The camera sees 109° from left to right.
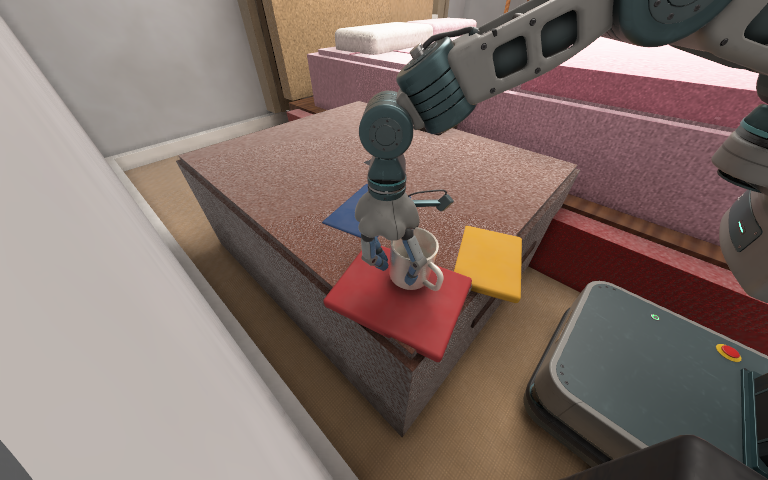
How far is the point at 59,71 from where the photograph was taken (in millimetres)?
1592

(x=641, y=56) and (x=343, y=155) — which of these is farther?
(x=641, y=56)

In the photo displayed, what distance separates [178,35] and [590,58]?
8.082 feet

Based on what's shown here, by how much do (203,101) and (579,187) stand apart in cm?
259.4

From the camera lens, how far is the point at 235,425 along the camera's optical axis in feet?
0.170

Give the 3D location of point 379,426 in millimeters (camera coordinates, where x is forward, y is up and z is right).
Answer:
(809, -547, -13)

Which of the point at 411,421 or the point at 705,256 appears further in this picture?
the point at 705,256

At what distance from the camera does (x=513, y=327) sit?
3.425 ft

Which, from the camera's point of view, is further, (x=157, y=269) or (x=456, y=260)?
(x=456, y=260)

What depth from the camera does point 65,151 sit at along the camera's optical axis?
0.092 metres

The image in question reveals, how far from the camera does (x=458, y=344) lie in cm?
75.8

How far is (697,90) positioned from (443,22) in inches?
74.37

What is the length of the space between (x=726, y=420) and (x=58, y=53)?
312.2 cm

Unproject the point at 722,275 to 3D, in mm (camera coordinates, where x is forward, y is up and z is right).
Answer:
(867, -112, 1065)

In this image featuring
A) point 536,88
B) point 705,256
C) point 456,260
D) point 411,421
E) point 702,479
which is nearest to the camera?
point 702,479

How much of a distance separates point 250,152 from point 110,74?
152.8cm

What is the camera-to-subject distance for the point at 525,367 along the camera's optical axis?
93.3 cm

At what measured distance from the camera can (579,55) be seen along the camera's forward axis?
117.0 cm

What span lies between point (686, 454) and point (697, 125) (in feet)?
3.367

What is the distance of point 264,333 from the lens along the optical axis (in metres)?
1.029

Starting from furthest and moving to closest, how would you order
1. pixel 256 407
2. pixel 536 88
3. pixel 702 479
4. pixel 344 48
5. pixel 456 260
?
pixel 344 48
pixel 536 88
pixel 456 260
pixel 702 479
pixel 256 407

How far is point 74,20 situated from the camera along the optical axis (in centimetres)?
155.0

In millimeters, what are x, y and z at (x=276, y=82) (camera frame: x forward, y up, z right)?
(2282, 1305, -891)
